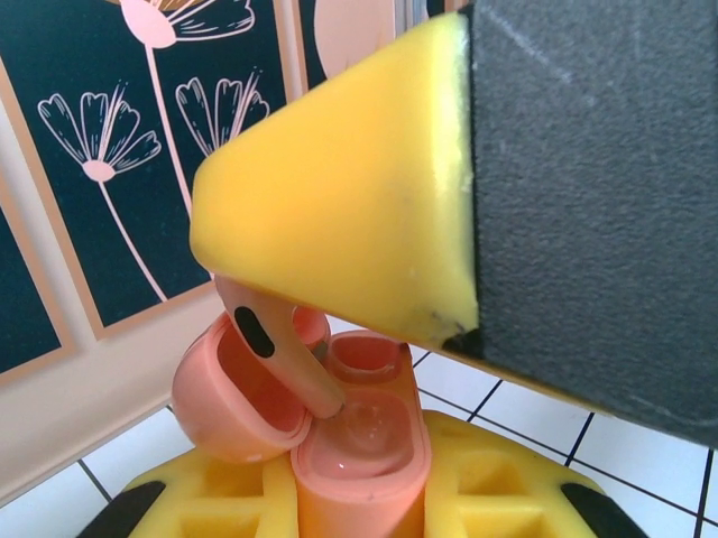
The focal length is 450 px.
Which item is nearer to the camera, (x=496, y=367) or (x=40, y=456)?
(x=496, y=367)

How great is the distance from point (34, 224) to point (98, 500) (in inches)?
10.61

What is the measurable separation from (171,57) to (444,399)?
48.5cm

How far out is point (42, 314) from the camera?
0.440 meters

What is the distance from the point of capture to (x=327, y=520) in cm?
6.9

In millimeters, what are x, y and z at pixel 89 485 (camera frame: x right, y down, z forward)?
(-264, 212, 433)

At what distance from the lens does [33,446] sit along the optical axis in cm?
46.0

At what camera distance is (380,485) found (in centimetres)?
7.0

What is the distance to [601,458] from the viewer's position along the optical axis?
41.5cm

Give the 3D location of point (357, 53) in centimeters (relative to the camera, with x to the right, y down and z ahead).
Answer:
(0.1, -34.0, 68.8)

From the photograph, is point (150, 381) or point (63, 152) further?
point (150, 381)

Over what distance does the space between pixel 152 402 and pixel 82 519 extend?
159 mm

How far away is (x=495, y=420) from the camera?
469mm

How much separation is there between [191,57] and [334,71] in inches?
9.24

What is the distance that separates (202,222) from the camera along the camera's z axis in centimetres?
5.8

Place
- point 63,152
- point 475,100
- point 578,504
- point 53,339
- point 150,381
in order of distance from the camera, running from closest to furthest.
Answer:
point 475,100 → point 578,504 → point 63,152 → point 53,339 → point 150,381

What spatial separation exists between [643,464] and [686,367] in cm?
46.1

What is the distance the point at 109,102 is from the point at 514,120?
504 millimetres

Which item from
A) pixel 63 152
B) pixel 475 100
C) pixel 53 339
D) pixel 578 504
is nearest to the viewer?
pixel 475 100

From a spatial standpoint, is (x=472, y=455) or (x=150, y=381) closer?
(x=472, y=455)

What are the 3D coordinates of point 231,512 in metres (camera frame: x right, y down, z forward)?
(-0.019, 0.037, 0.067)

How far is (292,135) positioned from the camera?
5.1 cm

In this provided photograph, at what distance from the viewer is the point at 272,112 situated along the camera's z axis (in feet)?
1.947
